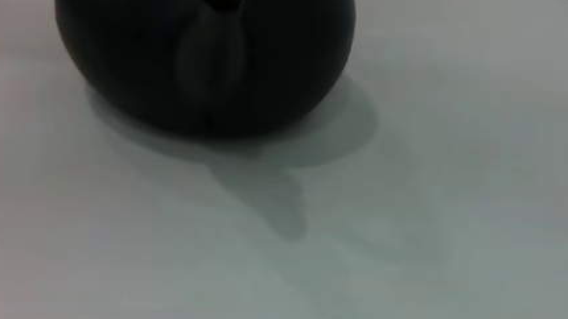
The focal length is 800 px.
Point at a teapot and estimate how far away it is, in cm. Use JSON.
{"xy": [205, 45], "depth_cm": 27.6}
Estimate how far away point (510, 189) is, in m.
0.363
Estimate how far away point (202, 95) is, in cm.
30.9
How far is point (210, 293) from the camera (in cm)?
27.6
